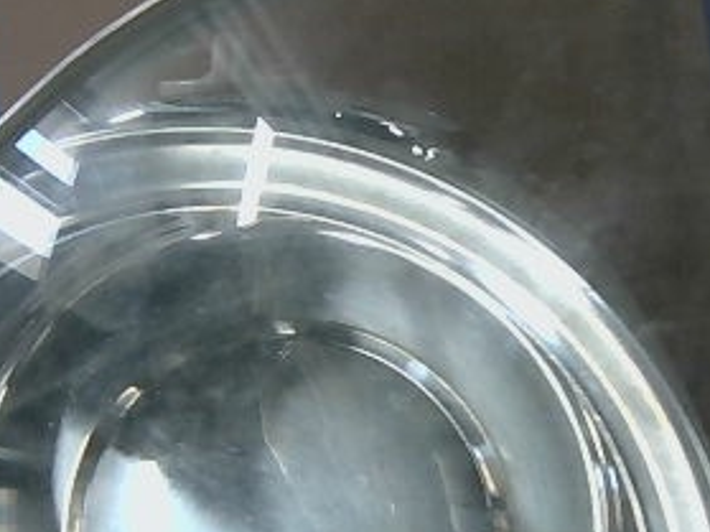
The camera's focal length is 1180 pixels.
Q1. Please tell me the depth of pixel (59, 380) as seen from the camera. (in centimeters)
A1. About 23.7 cm.

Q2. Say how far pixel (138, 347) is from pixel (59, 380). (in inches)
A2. ~0.7 in

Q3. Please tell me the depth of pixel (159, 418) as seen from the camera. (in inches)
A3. About 10.0 in.

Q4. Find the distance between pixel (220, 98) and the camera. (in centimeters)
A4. Its depth is about 21.7 cm.

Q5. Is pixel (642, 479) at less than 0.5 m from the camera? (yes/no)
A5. Yes

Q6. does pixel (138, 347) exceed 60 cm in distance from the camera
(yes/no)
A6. No

